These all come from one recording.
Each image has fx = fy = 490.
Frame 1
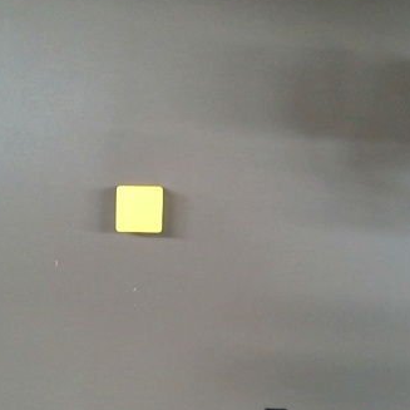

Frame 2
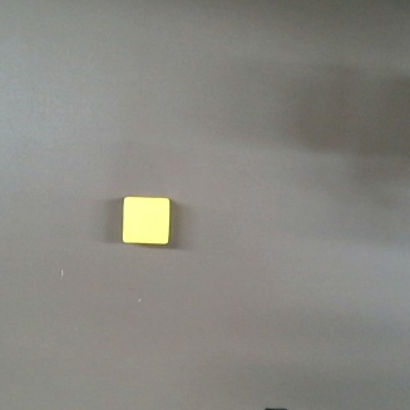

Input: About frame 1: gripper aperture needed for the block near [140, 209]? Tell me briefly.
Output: About 5.4cm across.
